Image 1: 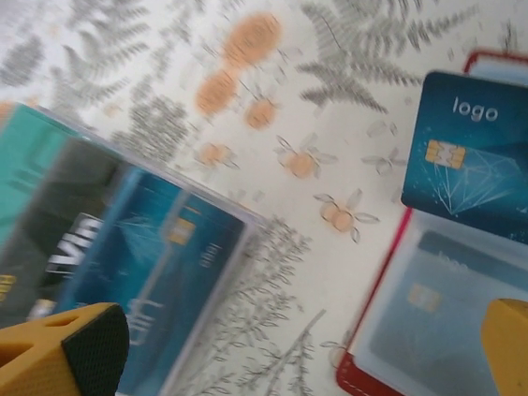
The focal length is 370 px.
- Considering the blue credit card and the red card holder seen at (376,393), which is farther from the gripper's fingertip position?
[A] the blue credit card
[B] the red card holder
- [A] the blue credit card
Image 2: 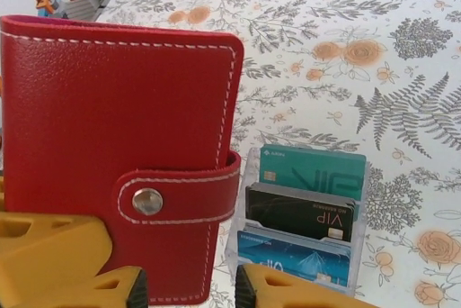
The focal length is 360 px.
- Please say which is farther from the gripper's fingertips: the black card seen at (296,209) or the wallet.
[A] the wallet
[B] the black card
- [B] the black card
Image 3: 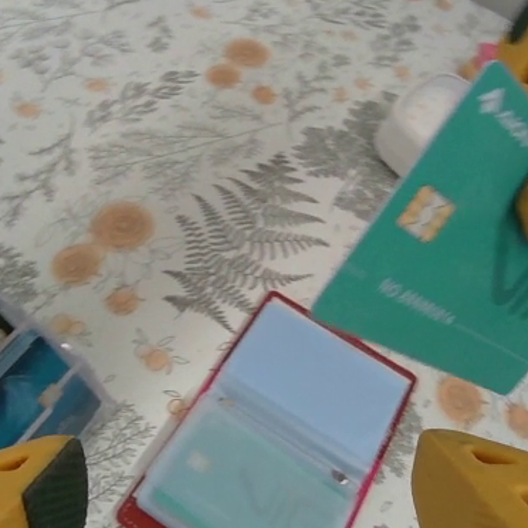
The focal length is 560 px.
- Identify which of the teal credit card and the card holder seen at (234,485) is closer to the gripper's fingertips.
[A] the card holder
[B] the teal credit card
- [B] the teal credit card
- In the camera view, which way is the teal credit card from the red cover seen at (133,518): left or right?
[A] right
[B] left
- [A] right
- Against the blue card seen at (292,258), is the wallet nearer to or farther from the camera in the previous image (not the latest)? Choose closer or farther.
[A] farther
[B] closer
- [B] closer
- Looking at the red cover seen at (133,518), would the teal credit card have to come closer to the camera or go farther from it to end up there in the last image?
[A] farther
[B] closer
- [A] farther
